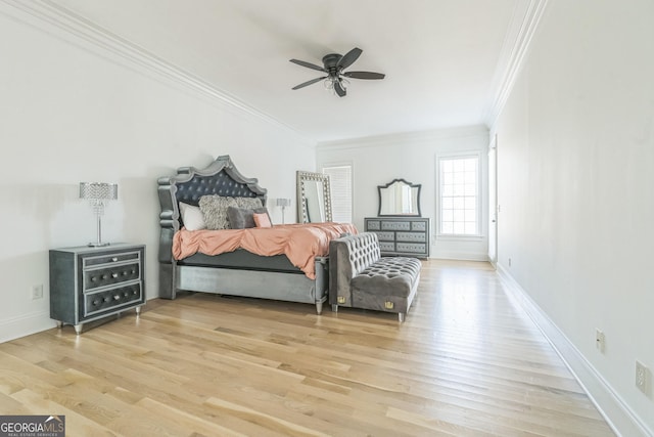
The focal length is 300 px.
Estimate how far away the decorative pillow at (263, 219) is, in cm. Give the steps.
Opposite edges: (253, 220), (270, 220)
True size ≈ 25.9 cm
Apparent size = 270 − 253 = 17 px
Depth = focal length × true size ÷ apparent size = 300 × 25.9 ÷ 17 = 457.1 cm
